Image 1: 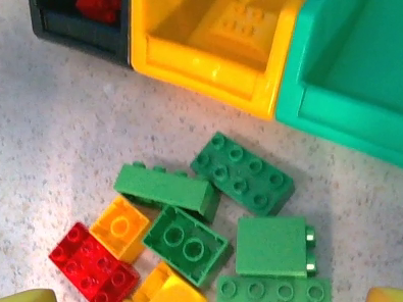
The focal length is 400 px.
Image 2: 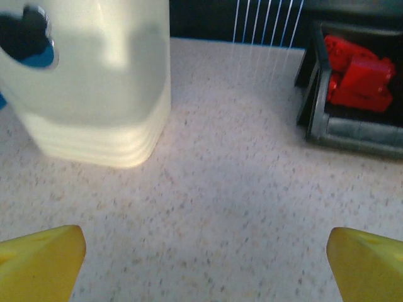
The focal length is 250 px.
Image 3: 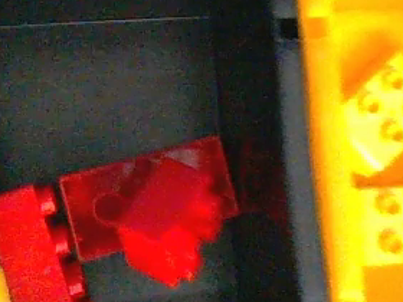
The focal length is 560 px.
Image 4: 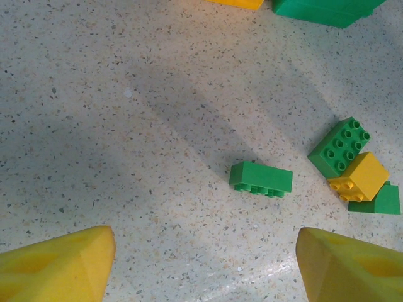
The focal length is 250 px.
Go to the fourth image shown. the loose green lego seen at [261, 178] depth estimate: 21.1 cm
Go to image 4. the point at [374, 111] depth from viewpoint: 29.4 cm
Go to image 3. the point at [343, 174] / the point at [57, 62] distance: 12.8 cm
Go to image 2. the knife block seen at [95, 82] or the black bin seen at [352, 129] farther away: the black bin
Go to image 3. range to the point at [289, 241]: 17.6 cm
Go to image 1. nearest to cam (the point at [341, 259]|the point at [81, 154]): the point at [341, 259]
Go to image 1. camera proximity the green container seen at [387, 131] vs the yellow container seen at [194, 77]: the green container
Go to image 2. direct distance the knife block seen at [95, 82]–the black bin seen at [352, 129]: 21.9 cm
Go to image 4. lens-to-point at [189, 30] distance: 25.9 cm
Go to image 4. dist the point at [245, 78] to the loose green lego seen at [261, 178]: 11.3 cm
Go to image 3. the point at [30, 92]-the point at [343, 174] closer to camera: the point at [343, 174]
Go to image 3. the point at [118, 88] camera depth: 23.9 cm
